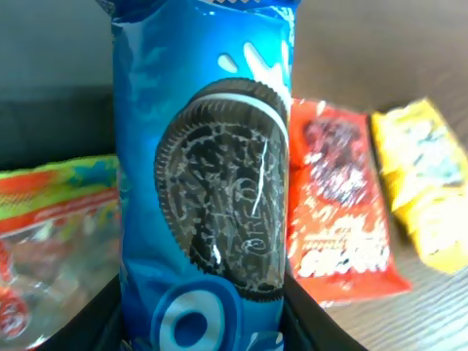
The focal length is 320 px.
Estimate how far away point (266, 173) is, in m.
0.064
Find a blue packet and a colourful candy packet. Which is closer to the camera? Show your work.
Blue packet: at (203, 52), depth ≈ 6.0 cm
Colourful candy packet: at (428, 175), depth ≈ 29.5 cm
Compare the depths: 6.0 < 29.5
Closer: blue packet
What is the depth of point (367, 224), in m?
0.258
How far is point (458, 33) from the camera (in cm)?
44.6
